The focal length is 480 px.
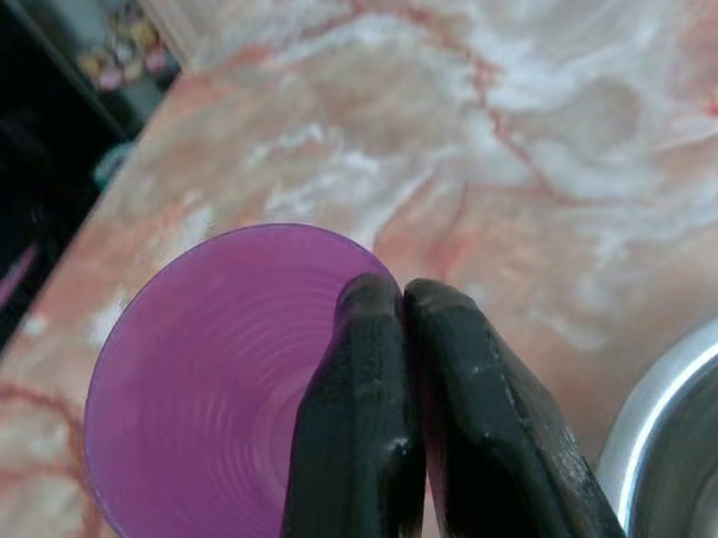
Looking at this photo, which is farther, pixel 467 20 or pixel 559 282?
pixel 467 20

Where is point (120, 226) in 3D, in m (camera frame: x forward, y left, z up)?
(0.348, 0.174, 0.031)

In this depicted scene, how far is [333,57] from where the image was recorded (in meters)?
0.41

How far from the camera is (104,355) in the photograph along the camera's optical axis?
122mm

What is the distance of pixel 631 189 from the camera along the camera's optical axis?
0.726 ft

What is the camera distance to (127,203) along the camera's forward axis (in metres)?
0.37

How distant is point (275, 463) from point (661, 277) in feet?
0.53

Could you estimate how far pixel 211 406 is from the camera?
0.442ft

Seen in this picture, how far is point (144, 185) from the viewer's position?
0.38m

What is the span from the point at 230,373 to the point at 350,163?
0.19 metres

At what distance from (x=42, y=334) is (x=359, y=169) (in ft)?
0.72

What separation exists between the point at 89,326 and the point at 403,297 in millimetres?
251

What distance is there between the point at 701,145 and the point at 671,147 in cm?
1.2

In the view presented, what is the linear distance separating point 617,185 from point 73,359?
0.979 feet

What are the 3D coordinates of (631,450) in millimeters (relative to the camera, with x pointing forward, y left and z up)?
(118, -66, -44)

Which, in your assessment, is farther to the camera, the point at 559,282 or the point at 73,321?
the point at 73,321

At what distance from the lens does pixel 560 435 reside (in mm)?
63

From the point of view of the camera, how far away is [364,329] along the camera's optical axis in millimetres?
71

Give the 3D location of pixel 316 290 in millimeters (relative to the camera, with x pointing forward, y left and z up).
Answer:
(138, 12, -6)

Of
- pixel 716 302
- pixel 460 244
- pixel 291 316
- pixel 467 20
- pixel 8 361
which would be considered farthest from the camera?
pixel 467 20

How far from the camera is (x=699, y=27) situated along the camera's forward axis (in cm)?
27.9

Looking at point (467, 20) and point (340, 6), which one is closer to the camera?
point (467, 20)

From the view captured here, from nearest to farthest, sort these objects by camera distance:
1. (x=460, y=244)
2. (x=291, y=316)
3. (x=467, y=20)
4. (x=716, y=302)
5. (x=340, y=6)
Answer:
1. (x=291, y=316)
2. (x=716, y=302)
3. (x=460, y=244)
4. (x=467, y=20)
5. (x=340, y=6)
